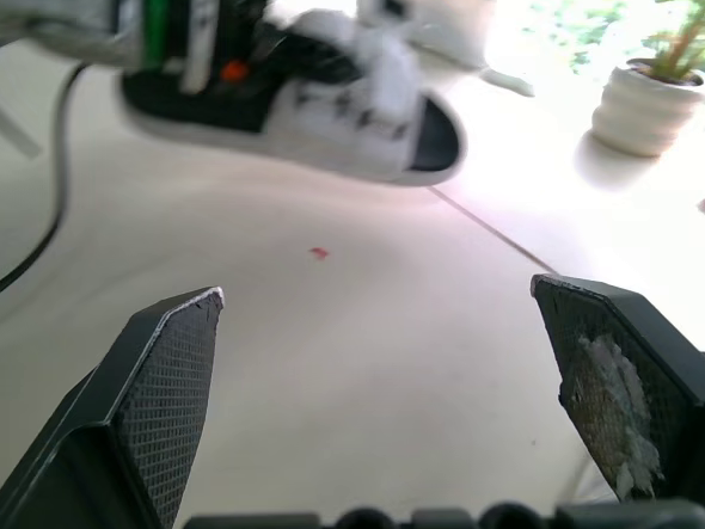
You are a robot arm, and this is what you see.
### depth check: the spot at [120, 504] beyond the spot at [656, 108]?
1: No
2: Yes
1

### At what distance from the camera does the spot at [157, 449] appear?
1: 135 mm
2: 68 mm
2

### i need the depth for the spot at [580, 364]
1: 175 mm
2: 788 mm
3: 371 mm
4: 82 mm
4

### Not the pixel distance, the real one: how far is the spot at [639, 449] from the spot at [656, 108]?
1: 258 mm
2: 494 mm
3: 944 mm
2

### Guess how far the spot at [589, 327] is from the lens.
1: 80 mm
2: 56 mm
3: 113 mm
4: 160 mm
1

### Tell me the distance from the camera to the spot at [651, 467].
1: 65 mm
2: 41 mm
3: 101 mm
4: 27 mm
1

